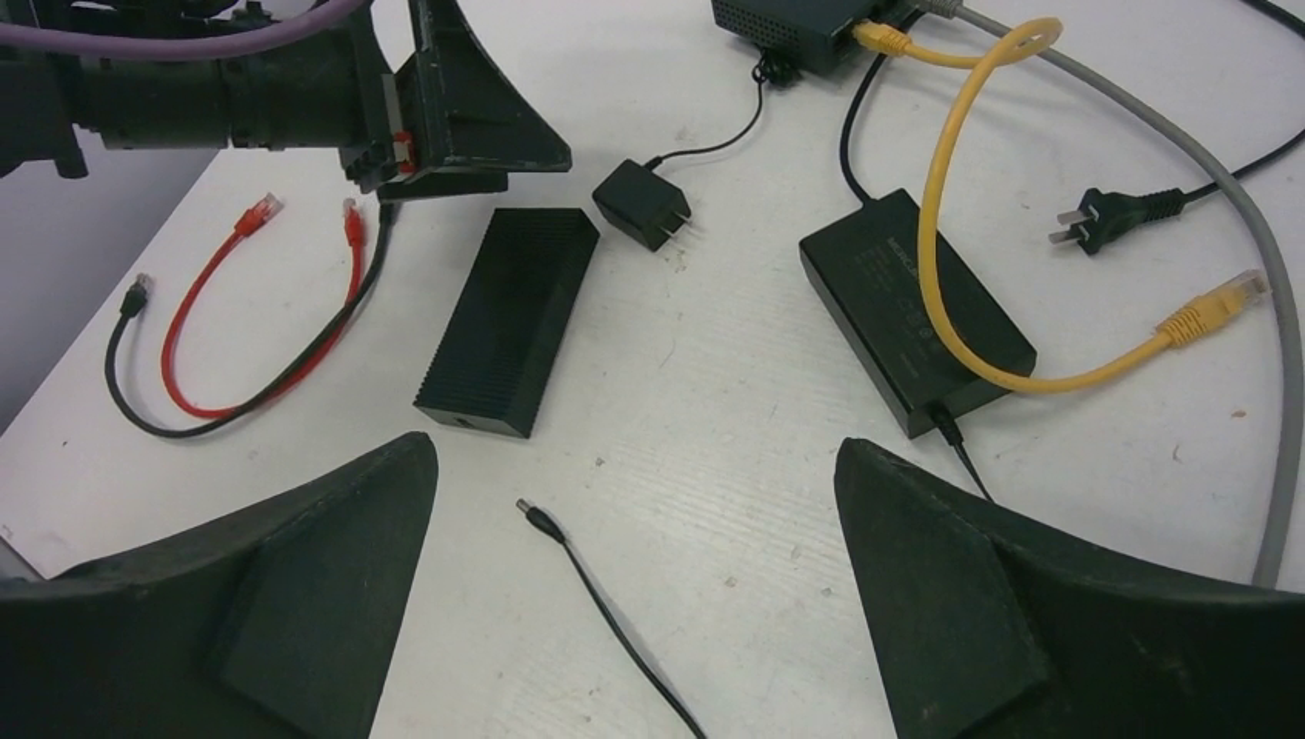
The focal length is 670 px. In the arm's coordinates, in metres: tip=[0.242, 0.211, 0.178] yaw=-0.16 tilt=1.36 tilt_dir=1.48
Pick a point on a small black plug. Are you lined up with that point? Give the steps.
Small black plug: pixel (640, 200)
Going straight down, the gripper lands at: (776, 582)
Offset right in the image ≈ -0.055 m
Offset up in the image ≈ 0.215 m
Image right, in the arm's axes = (cos(yaw), sin(yaw)) = (cos(-0.16), sin(-0.16)) = (0.987, -0.159)
Image up, in the arm's axes = (-sin(yaw), cos(yaw)) = (0.159, 0.987)
Move = offset right × image right + offset up × image up = -0.055 × (0.987, -0.159) + 0.215 × (0.159, 0.987) = (-0.020, 0.221) m
Goal = tip + move = (0.242, 0.211) + (-0.020, 0.221) = (0.222, 0.432) m
Length of the move = √((-0.020)² + 0.221²) = 0.222 m
Lined up (within 0.02 m)? 0.222 ≥ 0.02, so no
